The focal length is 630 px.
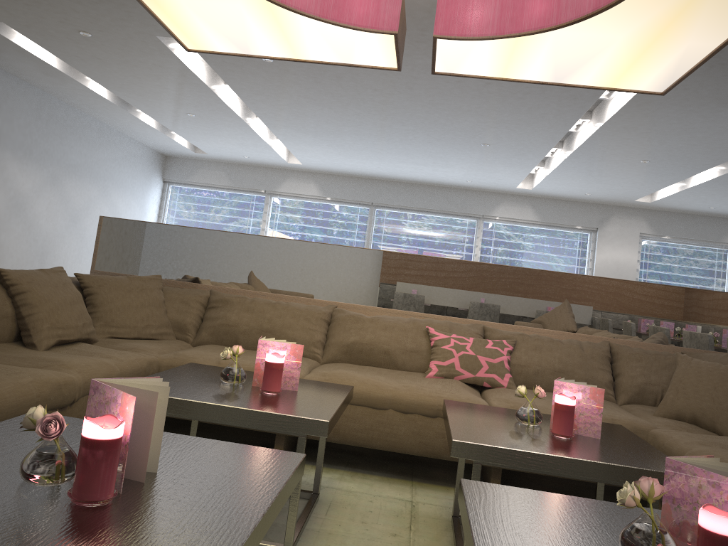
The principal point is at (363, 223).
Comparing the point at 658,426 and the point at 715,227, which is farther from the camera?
the point at 715,227

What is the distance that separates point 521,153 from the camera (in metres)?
7.20

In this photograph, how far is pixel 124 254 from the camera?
3.70m

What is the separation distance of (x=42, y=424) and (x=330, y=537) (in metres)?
1.25

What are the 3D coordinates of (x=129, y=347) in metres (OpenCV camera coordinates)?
(-1.06, 0.56, 2.82)

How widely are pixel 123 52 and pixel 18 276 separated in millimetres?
3395

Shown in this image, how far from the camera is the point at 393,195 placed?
1012 centimetres

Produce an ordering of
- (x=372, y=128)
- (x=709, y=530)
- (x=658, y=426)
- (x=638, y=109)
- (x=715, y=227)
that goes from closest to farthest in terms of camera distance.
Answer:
(x=709, y=530)
(x=658, y=426)
(x=638, y=109)
(x=372, y=128)
(x=715, y=227)

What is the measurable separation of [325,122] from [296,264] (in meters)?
3.57

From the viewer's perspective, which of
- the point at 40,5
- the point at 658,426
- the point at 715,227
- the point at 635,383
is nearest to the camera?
the point at 658,426

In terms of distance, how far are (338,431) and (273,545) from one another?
0.84 meters

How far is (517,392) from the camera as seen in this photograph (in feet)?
7.02

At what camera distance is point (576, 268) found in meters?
9.90

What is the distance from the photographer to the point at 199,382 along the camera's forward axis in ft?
6.90

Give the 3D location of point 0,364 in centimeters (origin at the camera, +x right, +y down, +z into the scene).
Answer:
(-119, 46, 205)

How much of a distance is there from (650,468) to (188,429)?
2150mm

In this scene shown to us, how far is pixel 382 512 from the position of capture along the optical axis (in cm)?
226

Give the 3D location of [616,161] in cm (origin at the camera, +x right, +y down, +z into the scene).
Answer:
(279, -69, 696)

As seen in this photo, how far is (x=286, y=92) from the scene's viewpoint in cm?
596

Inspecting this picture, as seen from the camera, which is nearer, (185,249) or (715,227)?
(185,249)

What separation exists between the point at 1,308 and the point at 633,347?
303cm

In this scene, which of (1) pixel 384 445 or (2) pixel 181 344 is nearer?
(1) pixel 384 445

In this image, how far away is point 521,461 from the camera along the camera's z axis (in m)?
1.72
